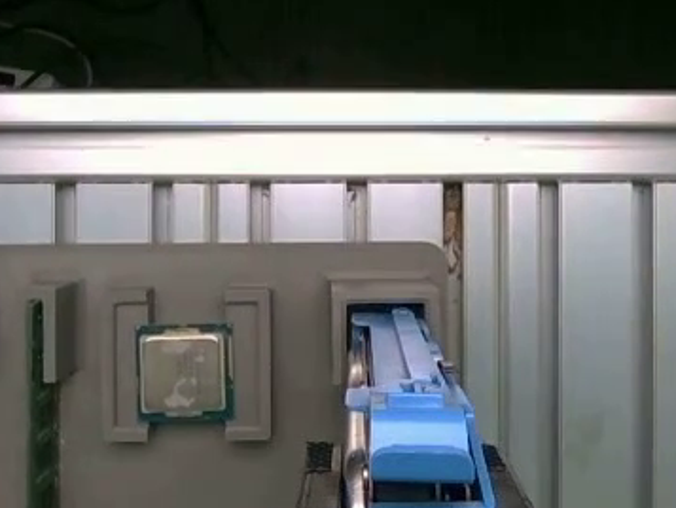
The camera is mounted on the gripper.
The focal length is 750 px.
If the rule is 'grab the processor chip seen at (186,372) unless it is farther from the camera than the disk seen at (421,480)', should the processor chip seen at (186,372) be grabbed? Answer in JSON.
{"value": "no"}
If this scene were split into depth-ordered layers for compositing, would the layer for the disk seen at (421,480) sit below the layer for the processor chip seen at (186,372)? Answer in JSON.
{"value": "no"}
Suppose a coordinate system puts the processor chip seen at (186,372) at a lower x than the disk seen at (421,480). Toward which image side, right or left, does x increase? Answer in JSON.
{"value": "right"}
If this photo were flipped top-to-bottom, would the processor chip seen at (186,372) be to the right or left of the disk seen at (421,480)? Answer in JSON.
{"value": "left"}
